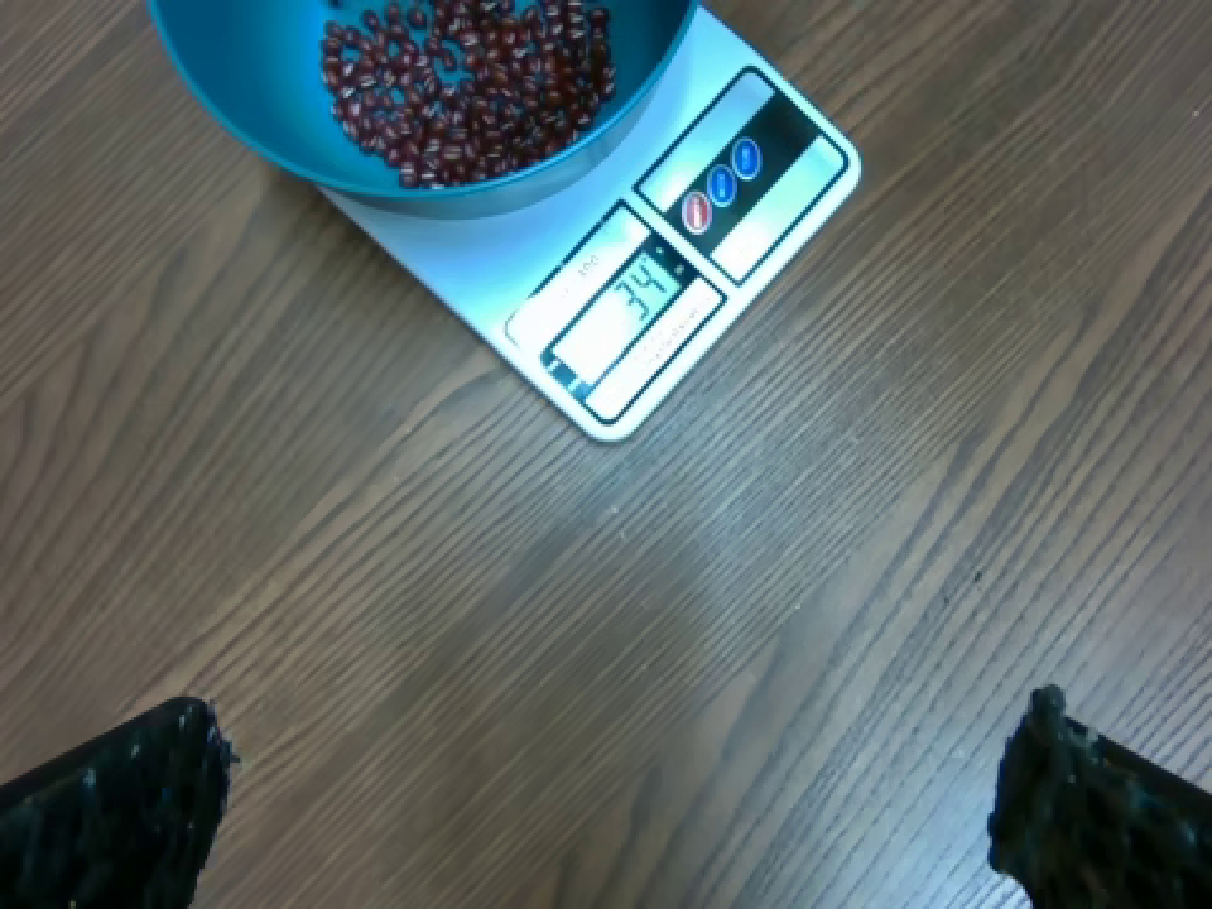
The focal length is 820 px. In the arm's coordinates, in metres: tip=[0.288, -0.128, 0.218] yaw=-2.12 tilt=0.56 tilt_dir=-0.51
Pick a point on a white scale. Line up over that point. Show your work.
White scale: pixel (602, 281)
Spot straight below the gripper: (636, 605)
Offset right in the image: about -0.014 m
Offset up in the image: about 0.123 m
Image right, in the arm's axes = (cos(yaw), sin(yaw)) = (cos(-2.12), sin(-2.12)) = (-0.522, -0.853)
Image up, in the arm's axes = (-sin(yaw), cos(yaw)) = (0.853, -0.522)
Move = offset right * image right + offset up * image up = -0.014 * (-0.522, -0.853) + 0.123 * (0.853, -0.522) = (0.112, -0.052) m
New position = tip + move = (0.288, -0.128) + (0.112, -0.052) = (0.400, -0.180) m
Length of the move = sqrt(0.112^2 + (-0.052)^2) = 0.123 m
Lined up before moving (within 0.02 m)? 0.123 >= 0.02, so no
